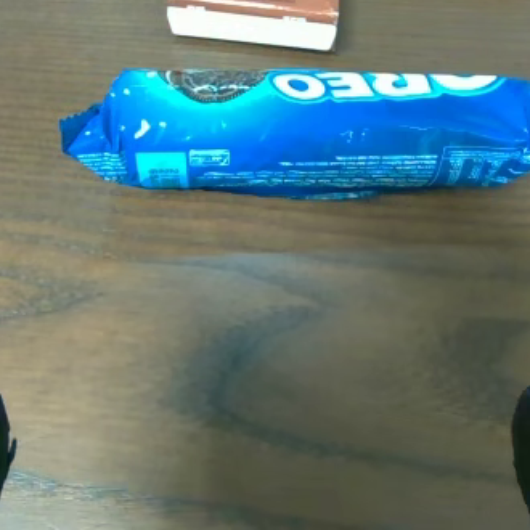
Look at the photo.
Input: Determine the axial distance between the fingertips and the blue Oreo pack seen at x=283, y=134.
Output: ~10.1 centimeters
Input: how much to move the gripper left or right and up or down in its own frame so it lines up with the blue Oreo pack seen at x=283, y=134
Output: 1.0 centimeters right, then 3.1 centimeters up
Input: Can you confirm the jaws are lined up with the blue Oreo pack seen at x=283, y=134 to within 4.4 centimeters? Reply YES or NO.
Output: YES
